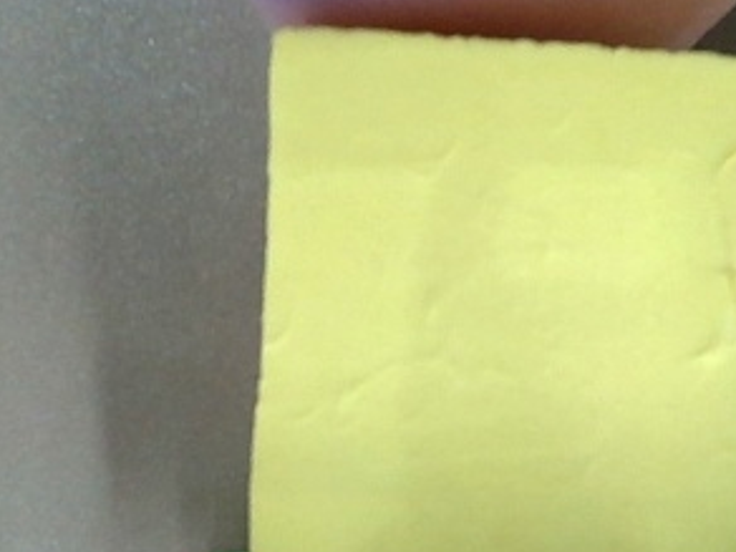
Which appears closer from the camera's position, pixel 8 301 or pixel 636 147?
pixel 636 147

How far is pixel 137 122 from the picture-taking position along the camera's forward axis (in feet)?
0.552

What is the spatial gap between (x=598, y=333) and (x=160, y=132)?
0.090 metres

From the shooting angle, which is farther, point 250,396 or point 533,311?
point 250,396

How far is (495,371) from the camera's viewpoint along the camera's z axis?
0.109m

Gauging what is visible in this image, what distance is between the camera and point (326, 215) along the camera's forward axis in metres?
0.110

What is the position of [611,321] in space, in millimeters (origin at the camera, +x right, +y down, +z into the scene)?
(27, 5, 108)

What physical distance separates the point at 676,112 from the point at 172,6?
0.093 metres

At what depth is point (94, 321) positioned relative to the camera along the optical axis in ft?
0.552

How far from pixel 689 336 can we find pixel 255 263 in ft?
0.268

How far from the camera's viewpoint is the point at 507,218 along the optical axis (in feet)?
0.357

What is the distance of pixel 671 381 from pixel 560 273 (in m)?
0.018

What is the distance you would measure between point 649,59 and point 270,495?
0.064 meters

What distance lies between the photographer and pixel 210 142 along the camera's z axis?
168 mm

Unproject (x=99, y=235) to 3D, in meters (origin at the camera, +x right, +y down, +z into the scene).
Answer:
(-0.045, -0.006, 0.168)

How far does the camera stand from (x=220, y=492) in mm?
168

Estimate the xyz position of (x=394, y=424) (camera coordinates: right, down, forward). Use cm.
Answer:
(0.3, 1.7, 10.9)

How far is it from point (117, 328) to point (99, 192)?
0.075ft

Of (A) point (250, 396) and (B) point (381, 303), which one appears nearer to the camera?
(B) point (381, 303)

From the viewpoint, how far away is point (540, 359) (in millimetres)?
108

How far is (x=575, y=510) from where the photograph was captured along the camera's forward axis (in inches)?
4.26
